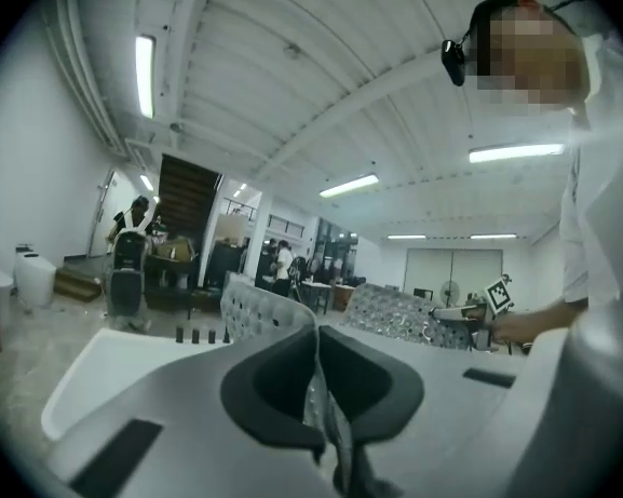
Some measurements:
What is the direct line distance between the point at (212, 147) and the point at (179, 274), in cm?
233.3
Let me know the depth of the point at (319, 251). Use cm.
565.7
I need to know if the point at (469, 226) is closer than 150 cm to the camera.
nope
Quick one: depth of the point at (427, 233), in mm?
4686
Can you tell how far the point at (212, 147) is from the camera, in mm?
2432
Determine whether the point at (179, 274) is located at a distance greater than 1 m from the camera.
yep
